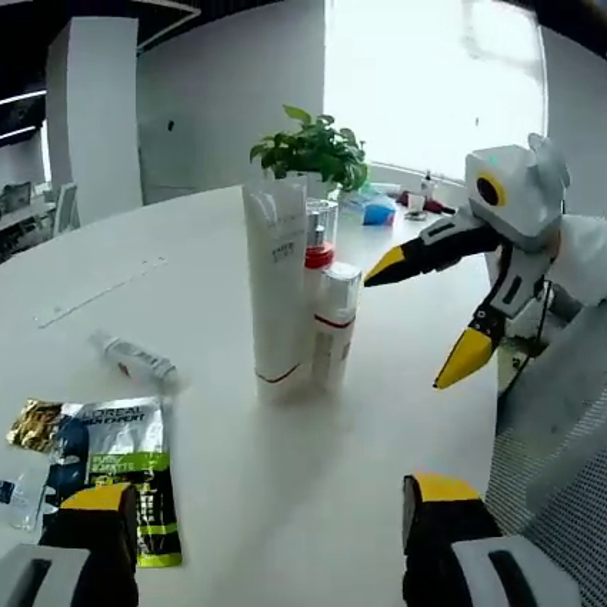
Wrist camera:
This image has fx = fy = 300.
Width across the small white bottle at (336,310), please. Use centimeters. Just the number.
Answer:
3.1
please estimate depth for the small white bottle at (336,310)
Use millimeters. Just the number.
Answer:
225
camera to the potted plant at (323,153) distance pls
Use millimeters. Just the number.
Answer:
783
